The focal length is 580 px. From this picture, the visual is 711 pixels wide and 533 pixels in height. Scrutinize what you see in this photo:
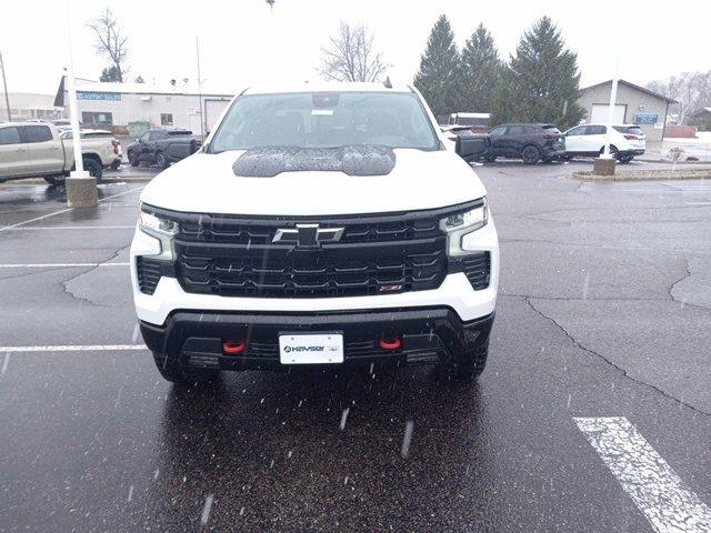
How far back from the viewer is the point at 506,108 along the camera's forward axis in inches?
1556

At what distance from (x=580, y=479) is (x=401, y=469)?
0.89 metres

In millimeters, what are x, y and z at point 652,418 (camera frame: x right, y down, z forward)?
(1781, 909, 3480)

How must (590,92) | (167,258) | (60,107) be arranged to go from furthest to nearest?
(60,107)
(590,92)
(167,258)

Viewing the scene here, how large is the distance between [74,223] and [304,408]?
896cm

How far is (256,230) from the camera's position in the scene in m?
2.94

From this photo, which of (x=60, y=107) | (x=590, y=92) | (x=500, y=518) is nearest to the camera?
(x=500, y=518)

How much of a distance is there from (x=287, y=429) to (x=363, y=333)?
88 centimetres

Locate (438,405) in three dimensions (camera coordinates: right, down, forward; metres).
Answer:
(0.52, 0.88, 3.65)

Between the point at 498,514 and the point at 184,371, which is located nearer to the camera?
the point at 498,514

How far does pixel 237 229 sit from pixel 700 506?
8.38ft

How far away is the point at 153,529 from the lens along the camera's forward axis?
2.55 meters

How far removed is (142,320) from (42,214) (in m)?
10.6

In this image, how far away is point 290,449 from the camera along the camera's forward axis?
319cm

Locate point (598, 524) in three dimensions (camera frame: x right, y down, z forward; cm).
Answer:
(107, 114, 255)

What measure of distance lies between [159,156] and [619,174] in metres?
18.0

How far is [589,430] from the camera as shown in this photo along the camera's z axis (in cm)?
335

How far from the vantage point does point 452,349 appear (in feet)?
10.1

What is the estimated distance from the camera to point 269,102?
4902 mm

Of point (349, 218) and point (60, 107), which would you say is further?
point (60, 107)

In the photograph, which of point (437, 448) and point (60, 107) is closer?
point (437, 448)

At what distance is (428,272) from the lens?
3.03 m

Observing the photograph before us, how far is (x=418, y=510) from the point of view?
8.74 feet
